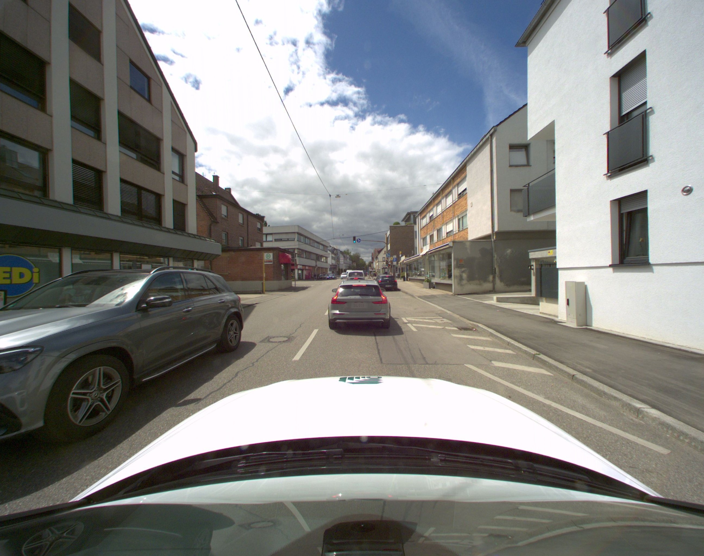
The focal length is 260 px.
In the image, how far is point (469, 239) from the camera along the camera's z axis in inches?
810

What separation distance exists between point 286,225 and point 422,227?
34.0 metres

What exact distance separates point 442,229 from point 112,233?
2505cm

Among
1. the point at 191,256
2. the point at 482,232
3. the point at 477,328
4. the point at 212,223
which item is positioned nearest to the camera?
the point at 477,328

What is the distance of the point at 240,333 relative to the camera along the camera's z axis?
614 cm

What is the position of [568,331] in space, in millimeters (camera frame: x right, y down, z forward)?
(5297, 1353, 6598)

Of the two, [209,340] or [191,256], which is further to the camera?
[191,256]

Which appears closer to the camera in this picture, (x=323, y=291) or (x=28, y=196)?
(x=28, y=196)

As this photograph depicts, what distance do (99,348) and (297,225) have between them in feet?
192

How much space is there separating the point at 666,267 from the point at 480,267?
37.8 feet

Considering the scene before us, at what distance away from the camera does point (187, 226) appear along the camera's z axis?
16528 millimetres

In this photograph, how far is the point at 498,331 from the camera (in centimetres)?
682

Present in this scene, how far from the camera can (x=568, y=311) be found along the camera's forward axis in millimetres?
7395

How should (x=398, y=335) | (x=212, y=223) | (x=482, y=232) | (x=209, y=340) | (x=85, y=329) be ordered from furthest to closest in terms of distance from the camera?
(x=212, y=223)
(x=482, y=232)
(x=398, y=335)
(x=209, y=340)
(x=85, y=329)

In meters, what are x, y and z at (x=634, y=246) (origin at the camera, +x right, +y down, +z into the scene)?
(6.72, -0.72, 6.38)

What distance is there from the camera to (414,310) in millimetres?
11640

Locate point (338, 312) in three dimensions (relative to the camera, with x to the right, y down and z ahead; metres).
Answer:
(-0.53, 1.00, 7.32)

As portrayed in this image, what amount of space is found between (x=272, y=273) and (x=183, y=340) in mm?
22920

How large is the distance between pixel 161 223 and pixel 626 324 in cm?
1951

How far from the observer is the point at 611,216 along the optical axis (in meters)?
6.43

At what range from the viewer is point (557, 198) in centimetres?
812

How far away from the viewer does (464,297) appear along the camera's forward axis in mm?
14855

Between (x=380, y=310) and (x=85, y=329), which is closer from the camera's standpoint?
(x=85, y=329)
